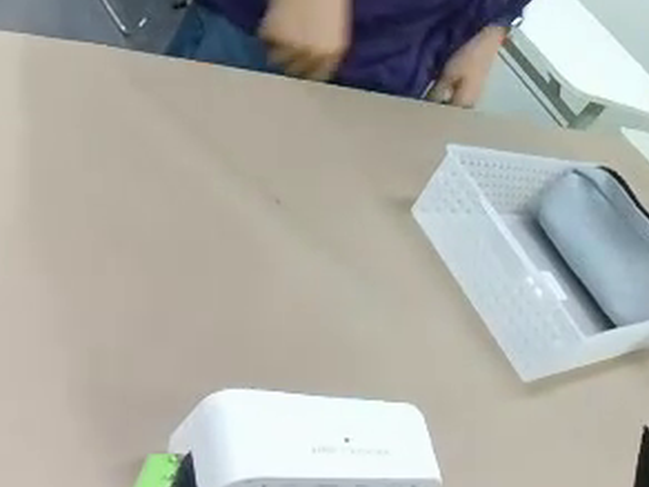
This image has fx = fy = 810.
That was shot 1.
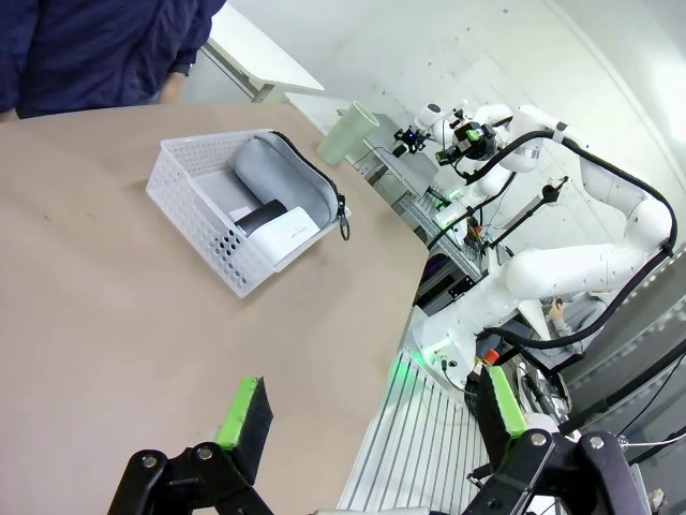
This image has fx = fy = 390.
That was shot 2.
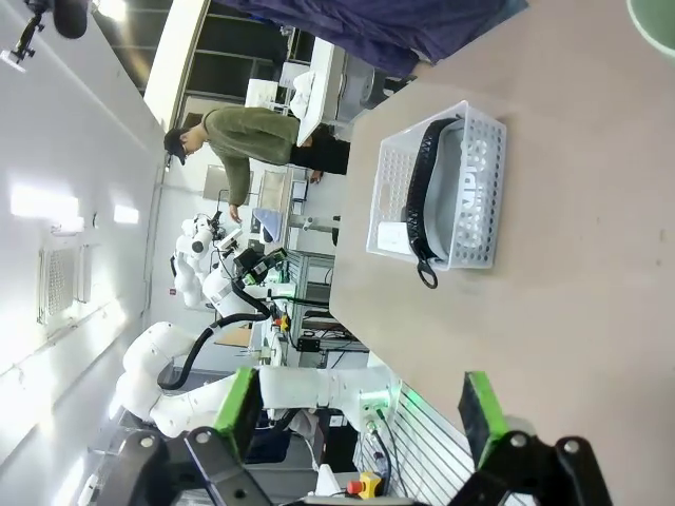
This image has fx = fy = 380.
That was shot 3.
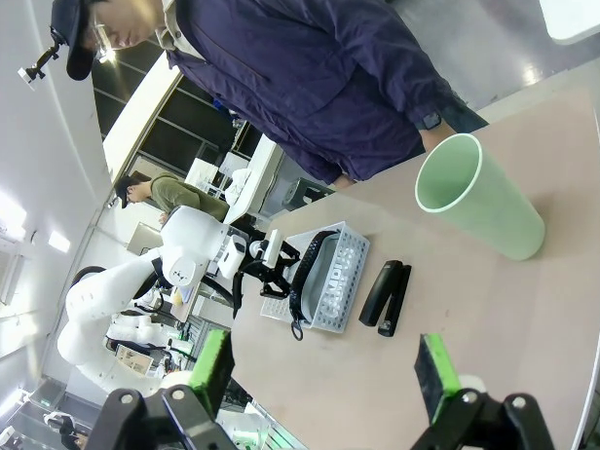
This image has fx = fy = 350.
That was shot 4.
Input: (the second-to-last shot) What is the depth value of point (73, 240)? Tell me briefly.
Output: Around 269.5 cm.
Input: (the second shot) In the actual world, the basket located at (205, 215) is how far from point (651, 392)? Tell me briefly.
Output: They're about 277.0 cm apart.
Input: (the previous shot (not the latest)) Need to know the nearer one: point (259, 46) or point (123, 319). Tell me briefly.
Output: Point (123, 319), it seems.
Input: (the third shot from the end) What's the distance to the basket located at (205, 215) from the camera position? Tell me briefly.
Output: Approximately 43.1 cm.
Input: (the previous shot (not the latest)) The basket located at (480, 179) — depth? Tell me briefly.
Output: Approximately 43.9 cm.
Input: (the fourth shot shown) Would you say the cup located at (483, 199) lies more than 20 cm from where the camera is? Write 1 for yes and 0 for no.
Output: 1
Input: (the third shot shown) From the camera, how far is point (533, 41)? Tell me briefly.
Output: It's roughly 39.3 cm from the lens.
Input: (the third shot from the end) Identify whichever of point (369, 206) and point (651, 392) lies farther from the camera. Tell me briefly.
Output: Point (651, 392) is the farther one.
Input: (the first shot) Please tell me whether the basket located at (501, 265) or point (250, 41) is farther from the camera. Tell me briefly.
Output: point (250, 41)
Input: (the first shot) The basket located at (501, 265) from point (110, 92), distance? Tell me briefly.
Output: Estimated: 34.5 cm.
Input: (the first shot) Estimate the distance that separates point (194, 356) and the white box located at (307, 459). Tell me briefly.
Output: Roughly 13.0 cm.
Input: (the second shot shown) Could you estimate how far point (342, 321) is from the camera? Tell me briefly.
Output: Approximately 58.8 cm.
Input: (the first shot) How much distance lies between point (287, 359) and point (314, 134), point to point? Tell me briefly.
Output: roughly 27.6 cm
